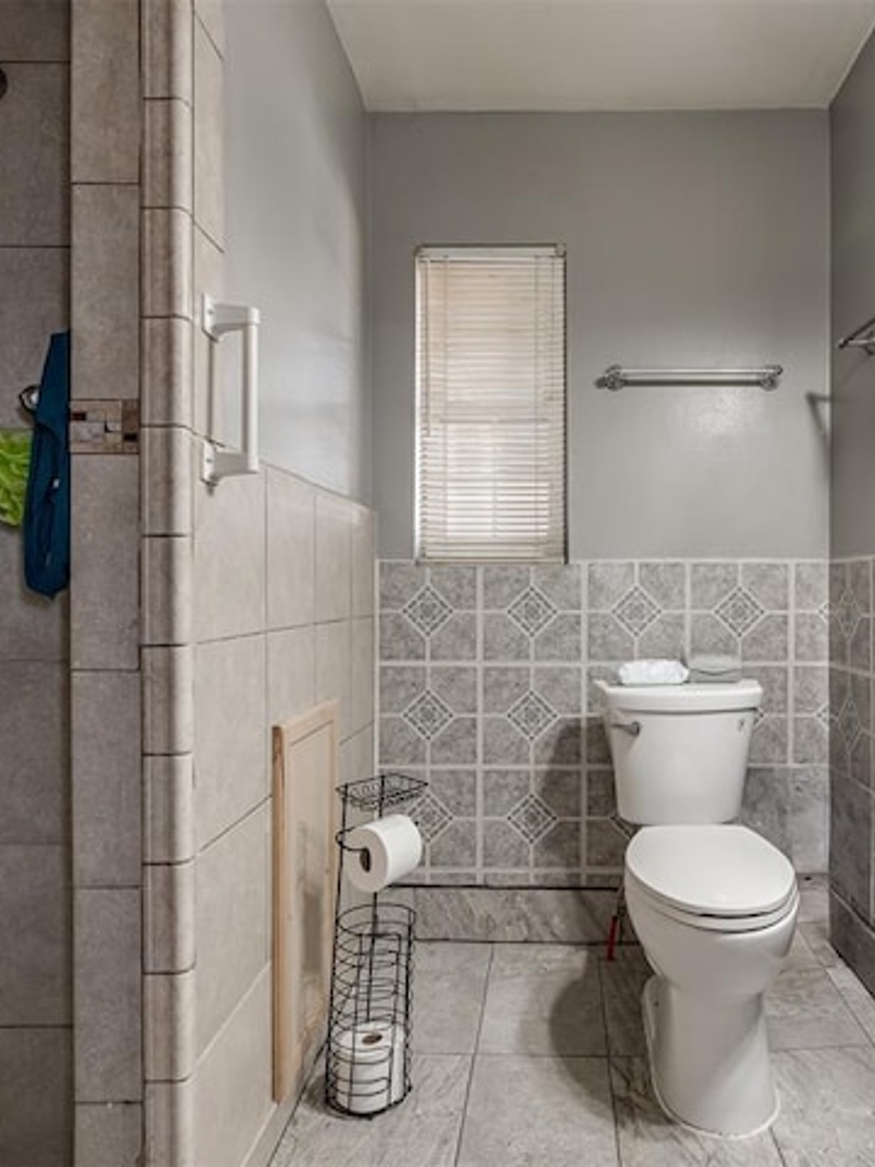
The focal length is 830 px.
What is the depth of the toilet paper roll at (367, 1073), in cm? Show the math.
Edges: (367, 1022), (367, 1116)
Actual size: about 20.3 cm
Size in pixels = 1116 - 1022 = 94 px
Depth = focal length * actual size / size in pixels = 830 * 20.3 / 94 = 179.2 cm
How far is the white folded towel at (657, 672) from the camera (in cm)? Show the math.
Edges: (616, 673), (689, 671)
Actual size: about 21.2 cm
Size in pixels = sqrt((689 - 616)^2 + (673 - 671)^2) = 73 px
Depth = focal length * actual size / size in pixels = 830 * 21.2 / 73 = 241.0 cm
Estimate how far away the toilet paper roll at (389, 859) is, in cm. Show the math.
Edges: (378, 818), (378, 894)
Actual size: about 16.6 cm
Size in pixels = 894 - 818 = 76 px
Depth = focal length * actual size / size in pixels = 830 * 16.6 / 76 = 181.3 cm
